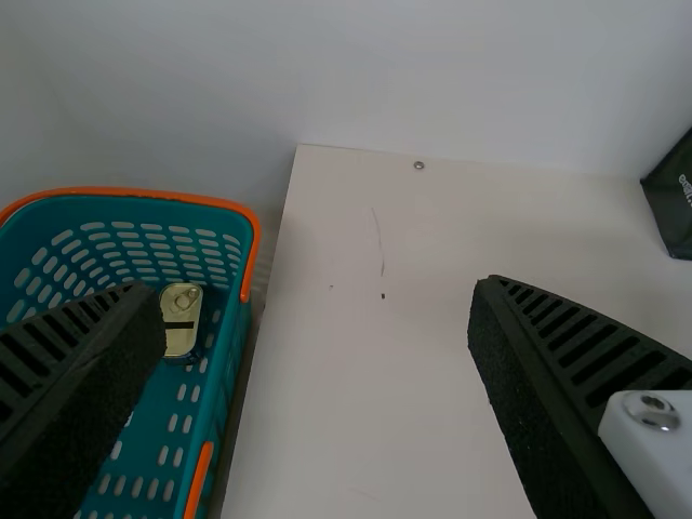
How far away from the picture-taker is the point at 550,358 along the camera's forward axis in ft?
0.260

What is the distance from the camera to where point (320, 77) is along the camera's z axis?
1.664ft

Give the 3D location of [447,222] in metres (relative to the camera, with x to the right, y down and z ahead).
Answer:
(0.127, -0.038, 0.533)

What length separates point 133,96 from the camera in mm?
549

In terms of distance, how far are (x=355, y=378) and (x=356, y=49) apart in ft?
1.181

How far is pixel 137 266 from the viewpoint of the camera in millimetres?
566

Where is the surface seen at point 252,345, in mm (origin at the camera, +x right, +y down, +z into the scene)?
(-103, 102, 466)

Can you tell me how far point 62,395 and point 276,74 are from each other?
49.8 cm

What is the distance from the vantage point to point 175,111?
56.5 centimetres

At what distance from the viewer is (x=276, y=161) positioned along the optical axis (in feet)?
2.051

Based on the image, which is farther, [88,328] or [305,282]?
[305,282]

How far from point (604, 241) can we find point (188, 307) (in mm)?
539

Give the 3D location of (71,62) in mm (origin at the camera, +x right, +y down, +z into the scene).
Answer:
(-338, -235, 514)

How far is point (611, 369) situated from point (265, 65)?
0.511 m

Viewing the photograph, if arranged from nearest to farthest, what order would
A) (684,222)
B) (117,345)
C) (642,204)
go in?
(117,345) < (684,222) < (642,204)

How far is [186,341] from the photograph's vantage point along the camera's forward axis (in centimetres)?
52.4

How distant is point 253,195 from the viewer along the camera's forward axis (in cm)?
68.8

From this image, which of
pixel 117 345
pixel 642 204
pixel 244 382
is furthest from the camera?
pixel 642 204

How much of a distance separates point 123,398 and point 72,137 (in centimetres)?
65.2

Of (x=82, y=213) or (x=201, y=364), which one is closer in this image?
(x=82, y=213)

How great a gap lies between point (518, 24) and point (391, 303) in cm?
32.3

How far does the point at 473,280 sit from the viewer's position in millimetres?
490

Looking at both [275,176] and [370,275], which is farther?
[275,176]
